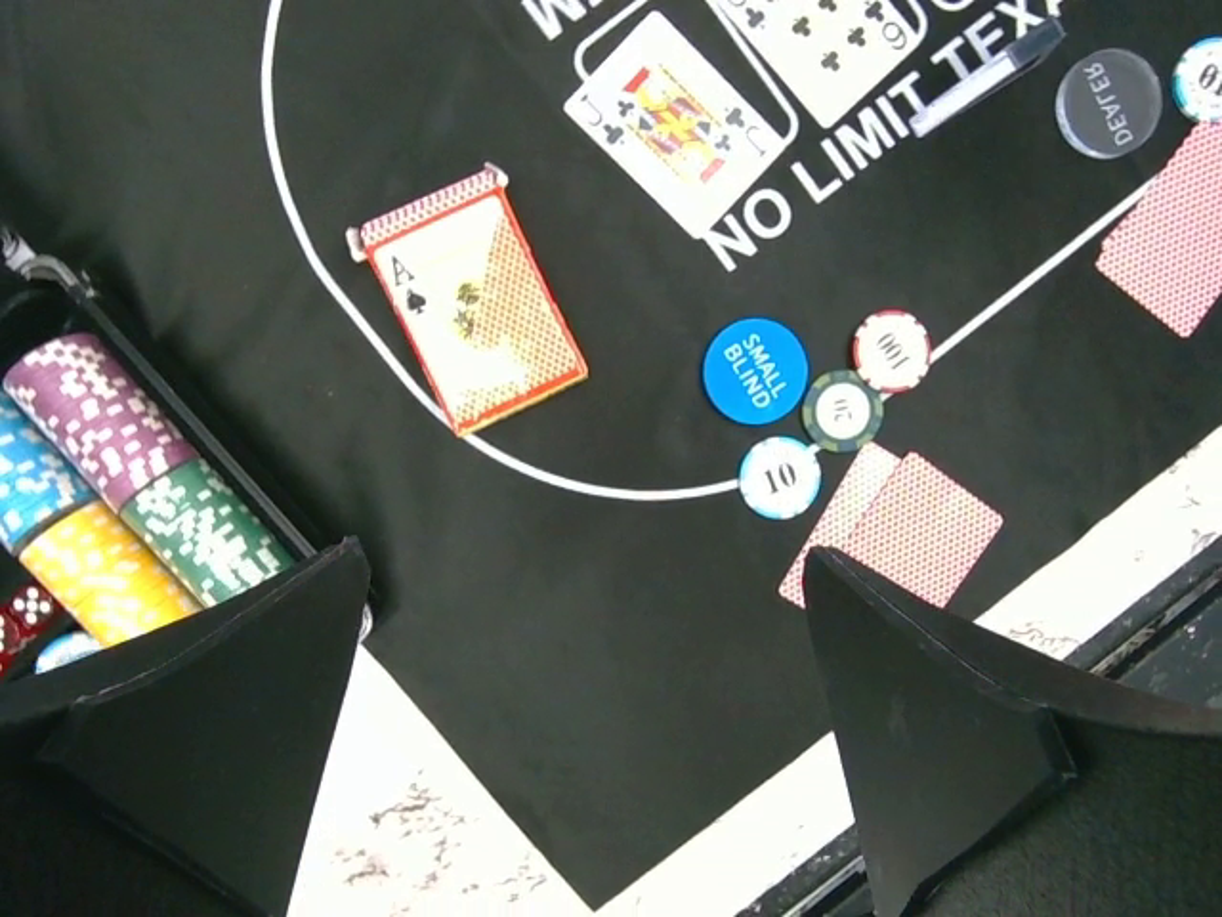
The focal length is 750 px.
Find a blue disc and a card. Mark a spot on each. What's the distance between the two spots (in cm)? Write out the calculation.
Blue disc: at (757, 371), depth ≈ 35.7 cm
Card: at (673, 123), depth ≈ 34.9 cm
Offset across the image ≈ 12.3 cm
Depth offset = 35.7 - 34.9 = 0.8 cm
Straight-line distance = √(offset across the image² + depth offset²) = √(12.3² + 0.8²) = 12.3 cm
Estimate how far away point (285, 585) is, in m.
0.12
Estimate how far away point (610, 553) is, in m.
0.36
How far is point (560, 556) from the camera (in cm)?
36.3
